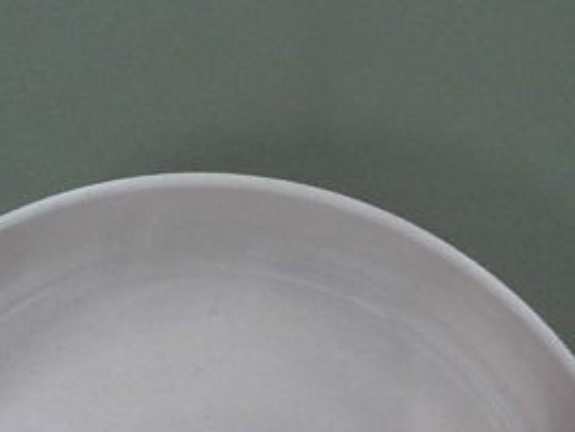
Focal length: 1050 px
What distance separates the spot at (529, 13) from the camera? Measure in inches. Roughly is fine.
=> 9
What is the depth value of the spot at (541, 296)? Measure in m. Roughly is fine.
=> 0.24
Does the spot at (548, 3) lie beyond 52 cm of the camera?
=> Nope.
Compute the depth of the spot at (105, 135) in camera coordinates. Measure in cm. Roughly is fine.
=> 26
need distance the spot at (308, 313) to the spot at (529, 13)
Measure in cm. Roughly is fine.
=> 9
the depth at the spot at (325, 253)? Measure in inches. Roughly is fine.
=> 9
